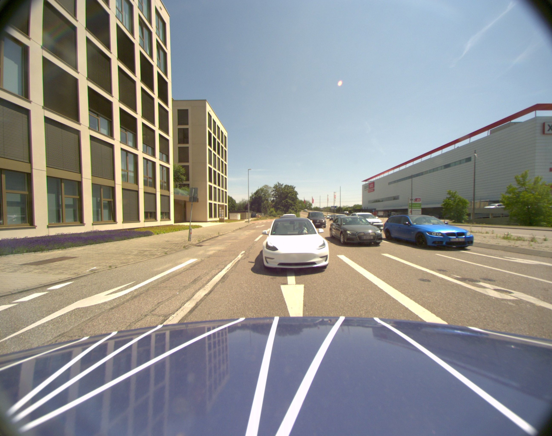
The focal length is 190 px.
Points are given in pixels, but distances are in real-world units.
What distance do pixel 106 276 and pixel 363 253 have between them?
9.01 m

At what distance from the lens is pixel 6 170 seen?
391 inches

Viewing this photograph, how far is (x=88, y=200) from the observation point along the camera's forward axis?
14.0 m

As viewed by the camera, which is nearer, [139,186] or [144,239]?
[144,239]

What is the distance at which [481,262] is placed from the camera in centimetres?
631

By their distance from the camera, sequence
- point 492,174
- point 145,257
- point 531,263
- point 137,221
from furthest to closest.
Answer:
1. point 492,174
2. point 137,221
3. point 145,257
4. point 531,263

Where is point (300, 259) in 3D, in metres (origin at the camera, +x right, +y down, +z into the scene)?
(0.58, 0.98, 4.85)

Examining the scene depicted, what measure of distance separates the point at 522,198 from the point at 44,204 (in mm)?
48997

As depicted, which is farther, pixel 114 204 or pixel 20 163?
pixel 114 204

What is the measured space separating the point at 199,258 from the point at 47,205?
37.4 feet

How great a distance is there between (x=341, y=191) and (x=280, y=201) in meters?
23.9

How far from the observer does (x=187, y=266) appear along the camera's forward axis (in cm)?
728

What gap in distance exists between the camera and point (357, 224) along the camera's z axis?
11.0 meters

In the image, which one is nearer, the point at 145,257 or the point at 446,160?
the point at 145,257

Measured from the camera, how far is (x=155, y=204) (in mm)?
21621

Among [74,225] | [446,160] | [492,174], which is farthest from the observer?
[446,160]

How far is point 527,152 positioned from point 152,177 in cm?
8880

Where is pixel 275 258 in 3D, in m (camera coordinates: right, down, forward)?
(-0.05, 0.99, 5.01)

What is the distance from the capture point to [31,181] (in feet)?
35.7

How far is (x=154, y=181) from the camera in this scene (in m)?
21.6

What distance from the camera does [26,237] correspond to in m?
10.6

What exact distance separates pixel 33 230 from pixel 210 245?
9.72 meters

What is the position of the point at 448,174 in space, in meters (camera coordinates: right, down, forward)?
(69.68, -18.40, 78.71)
